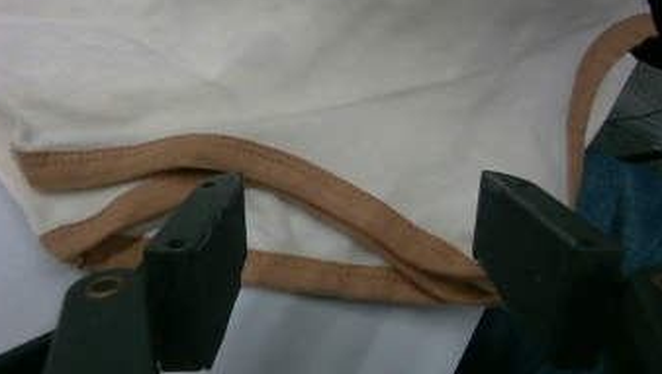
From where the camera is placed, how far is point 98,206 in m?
0.130

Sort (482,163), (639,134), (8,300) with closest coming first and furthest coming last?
(8,300), (482,163), (639,134)

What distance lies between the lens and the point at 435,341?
0.408 ft

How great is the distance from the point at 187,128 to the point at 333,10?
88 millimetres

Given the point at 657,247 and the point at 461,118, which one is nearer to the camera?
the point at 461,118

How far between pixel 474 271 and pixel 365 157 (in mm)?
53

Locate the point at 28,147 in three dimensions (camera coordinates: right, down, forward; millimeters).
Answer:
(-93, -12, 128)

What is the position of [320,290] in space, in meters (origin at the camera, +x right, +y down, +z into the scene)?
(-0.003, 0.030, 0.125)

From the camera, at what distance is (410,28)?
0.193 metres

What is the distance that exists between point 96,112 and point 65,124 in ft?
0.035

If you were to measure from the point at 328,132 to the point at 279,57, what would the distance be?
43mm

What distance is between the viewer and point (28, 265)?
12.0 cm

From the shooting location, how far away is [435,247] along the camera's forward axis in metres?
0.126

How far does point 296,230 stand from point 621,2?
0.206 metres

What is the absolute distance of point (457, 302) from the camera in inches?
4.90

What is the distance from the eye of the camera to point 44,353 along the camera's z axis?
61mm

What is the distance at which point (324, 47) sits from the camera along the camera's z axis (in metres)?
0.178

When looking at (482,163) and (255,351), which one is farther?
(482,163)

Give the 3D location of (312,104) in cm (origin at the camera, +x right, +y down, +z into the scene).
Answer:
(-0.7, -3.2, 16.4)

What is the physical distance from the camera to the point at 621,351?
62 mm

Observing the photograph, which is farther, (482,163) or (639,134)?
(639,134)

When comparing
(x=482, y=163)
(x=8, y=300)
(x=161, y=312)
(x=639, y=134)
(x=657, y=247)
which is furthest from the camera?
(x=639, y=134)

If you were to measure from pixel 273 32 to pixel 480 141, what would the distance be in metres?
0.097
